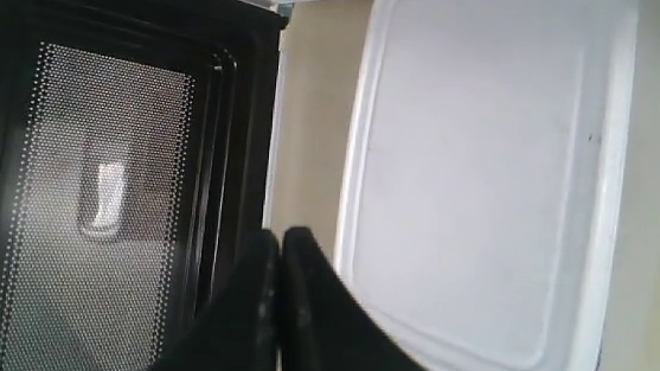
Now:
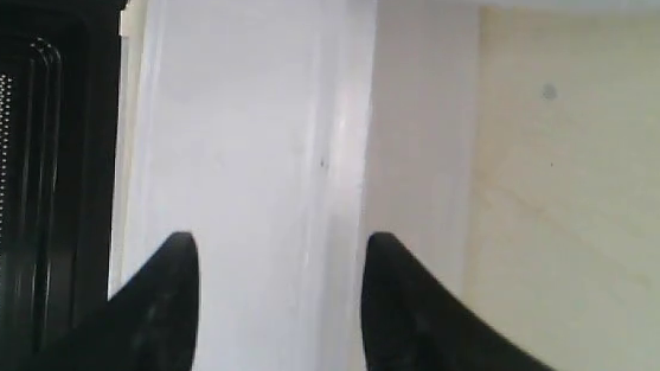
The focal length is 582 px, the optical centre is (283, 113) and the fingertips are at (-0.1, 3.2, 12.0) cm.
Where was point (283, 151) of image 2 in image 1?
[543, 132]
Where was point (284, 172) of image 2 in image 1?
[545, 148]
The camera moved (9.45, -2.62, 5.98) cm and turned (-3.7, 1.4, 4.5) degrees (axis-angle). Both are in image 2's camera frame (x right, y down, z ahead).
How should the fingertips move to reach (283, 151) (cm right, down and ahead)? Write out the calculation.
In image 1: (543, 132)
Lens distortion: small
Corrected for the turn = (543, 132) rotated by (3.7, -1.4, -4.5) degrees = (526, 75)
Parallax in x = 526 - 283 = 243 px
Pixels from centre = 526 - 283 = 243 px
Depth = (focal length · move right - pixels from centre · move ahead) / parallax = (582 · 9.45 - 243 · 5.98) / 243 = (5499.9 - 1453.14) / 243 = 4046.76 / 243 = 16.7 cm
Right of the camera = (x - centre x) · depth / focal length = (283 - 283) · 16.7 / 582 = 0.0 cm
Down from the camera = (y - centre y) · depth / focal length = (151 - 113) · 16.7 / 582 = 1.1 cm
Offset = (right, down, depth) - fingertips = (0.0, 1.1, 16.7) - (-0.1, 3.2, 12.0) = (0.1, -2.1, 4.7) cm
If I closed now, would that point be between the fingertips? no
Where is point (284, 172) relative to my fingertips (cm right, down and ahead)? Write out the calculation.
In image 1: (545, 148)
Lens distortion: small
Corrected for the turn = (545, 148) rotated by (3.7, -1.4, -4.5) degrees = (528, 90)
Parallax in x = 528 - 284 = 244 px
Pixels from centre = 528 - 283 = 245 px
Depth = (focal length · move right - pixels from centre · move ahead) / parallax = (582 · 9.45 - 245 · 5.98) / 244 = (5499.9 - 1465.1) / 244 = 4034.8 / 244 = 16.5 cm
Right of the camera = (x - centre x) · depth / focal length = (284 - 283) · 16.5 / 582 = 0.0 cm
Down from the camera = (y - centre y) · depth / focal length = (172 - 113) · 16.5 / 582 = 1.7 cm
Offset = (right, down, depth) - fingertips = (0.0, 1.7, 16.5) - (-0.1, 3.2, 12.0) = (0.1, -1.5, 4.5) cm
If I closed now, would that point be between the fingertips? no
